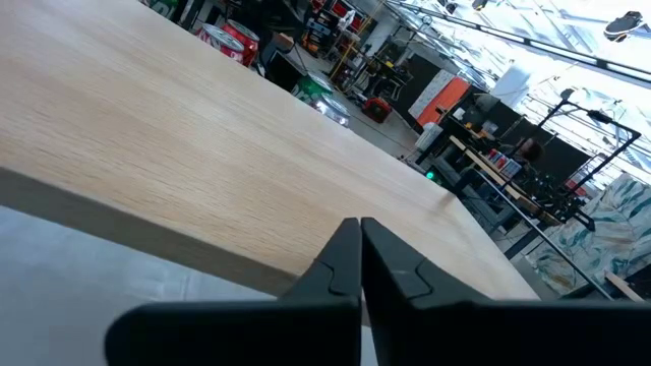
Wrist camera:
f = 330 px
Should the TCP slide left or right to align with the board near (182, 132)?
Left.
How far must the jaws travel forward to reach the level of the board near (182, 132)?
Roughly 28mm.
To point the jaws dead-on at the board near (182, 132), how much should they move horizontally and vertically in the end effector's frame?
65mm left / 29mm up.
